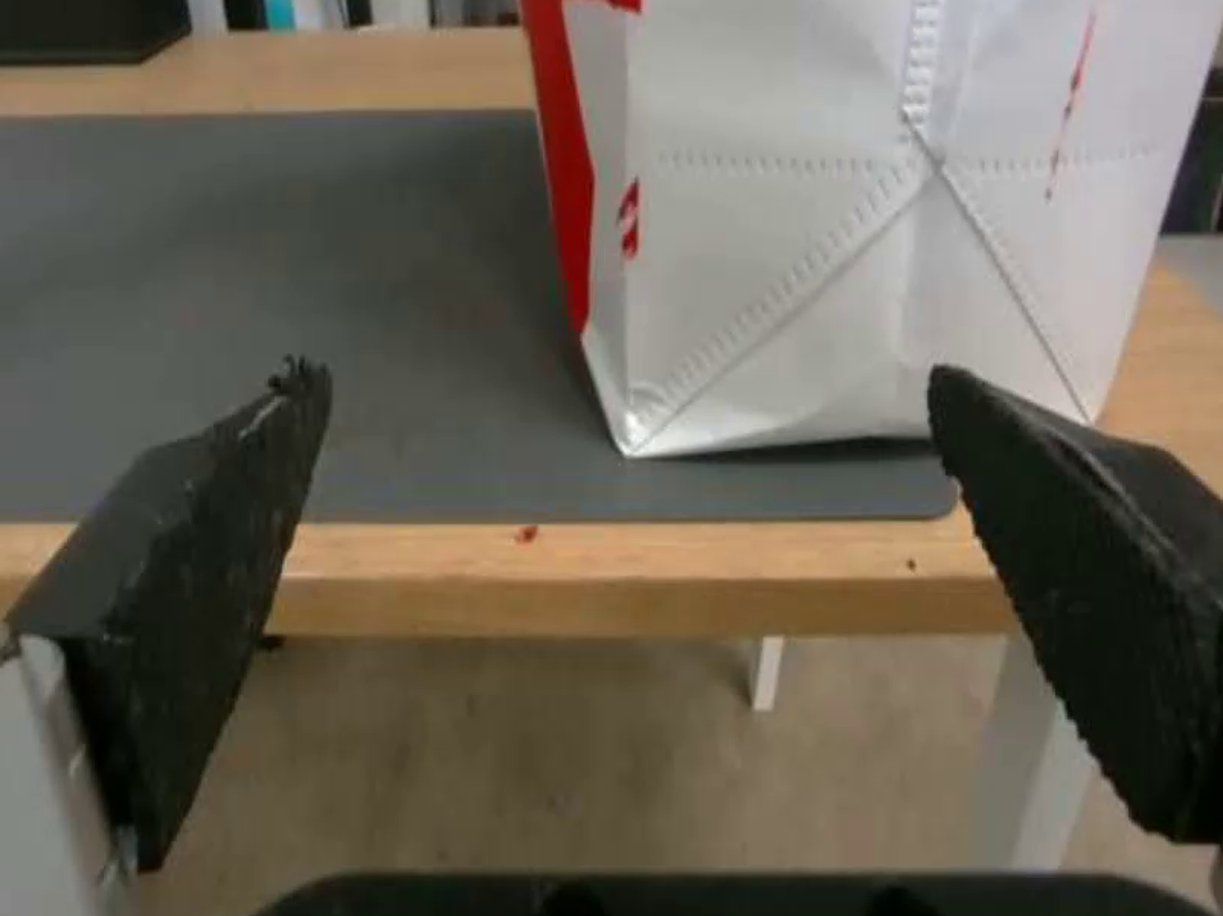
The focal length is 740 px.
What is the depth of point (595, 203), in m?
0.276
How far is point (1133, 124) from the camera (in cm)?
25.3
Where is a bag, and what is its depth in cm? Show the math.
Location: (793, 148)
Endpoints: (545, 150), (1184, 150)
Size in the image = 1184 - 545 = 639 px
True size: about 23.0 cm
Distance = focal length * true size / size in the image = 740 * 23.0 / 639 = 26.6 cm
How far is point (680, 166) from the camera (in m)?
0.256
